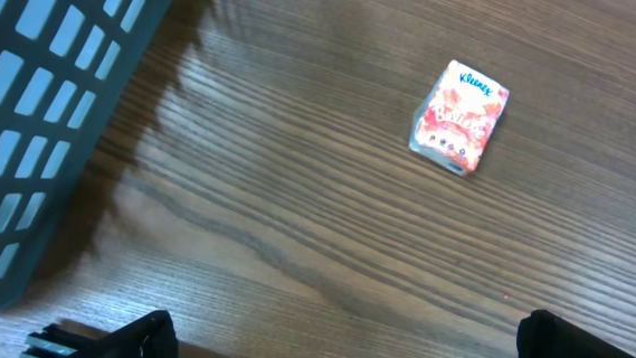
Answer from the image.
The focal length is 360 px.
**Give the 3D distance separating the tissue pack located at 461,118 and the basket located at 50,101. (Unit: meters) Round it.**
0.26

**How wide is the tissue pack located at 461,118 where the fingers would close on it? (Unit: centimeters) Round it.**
6

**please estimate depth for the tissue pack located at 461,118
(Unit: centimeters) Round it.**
28

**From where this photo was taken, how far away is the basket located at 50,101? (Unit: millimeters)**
203

